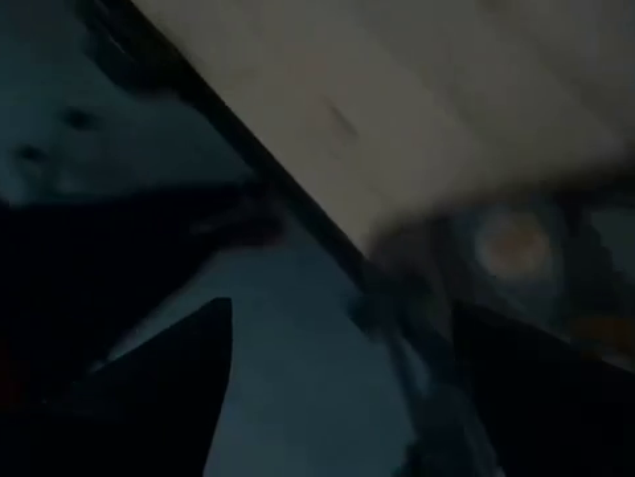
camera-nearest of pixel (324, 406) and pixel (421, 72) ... pixel (421, 72)
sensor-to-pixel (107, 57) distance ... 27.7 cm
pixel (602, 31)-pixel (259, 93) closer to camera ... pixel (602, 31)
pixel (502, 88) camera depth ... 23.0 cm
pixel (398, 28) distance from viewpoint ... 24.3 cm
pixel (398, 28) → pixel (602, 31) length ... 9.9 cm
